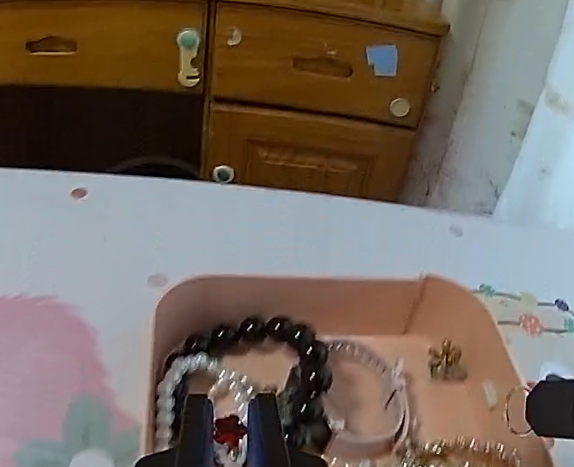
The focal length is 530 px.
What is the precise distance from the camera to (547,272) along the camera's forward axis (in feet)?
1.28

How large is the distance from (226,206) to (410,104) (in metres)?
0.50

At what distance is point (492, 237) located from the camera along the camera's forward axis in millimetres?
413

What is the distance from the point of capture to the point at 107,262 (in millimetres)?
323

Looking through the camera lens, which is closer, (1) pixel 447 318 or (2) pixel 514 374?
(2) pixel 514 374

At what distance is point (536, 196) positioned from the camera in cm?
49.1

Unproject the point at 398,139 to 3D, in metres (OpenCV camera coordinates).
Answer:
(0.180, -0.151, 0.831)

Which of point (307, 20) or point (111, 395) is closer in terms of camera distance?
point (111, 395)

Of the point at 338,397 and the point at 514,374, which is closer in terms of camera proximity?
the point at 514,374

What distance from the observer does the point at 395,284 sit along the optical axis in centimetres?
28.1

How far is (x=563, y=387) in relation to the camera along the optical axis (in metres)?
0.15

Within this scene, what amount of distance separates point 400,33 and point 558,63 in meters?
0.33

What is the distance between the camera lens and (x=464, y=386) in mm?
278

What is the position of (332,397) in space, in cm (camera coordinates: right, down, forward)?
(2.5, 8.4, 26.5)

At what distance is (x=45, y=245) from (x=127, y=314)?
0.09m

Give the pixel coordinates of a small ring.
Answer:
(517, 411)

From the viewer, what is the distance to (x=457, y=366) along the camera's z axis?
0.927 ft

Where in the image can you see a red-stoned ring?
(228, 431)

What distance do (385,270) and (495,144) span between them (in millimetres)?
322

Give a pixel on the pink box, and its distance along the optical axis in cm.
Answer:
[481,312], 27.0 cm
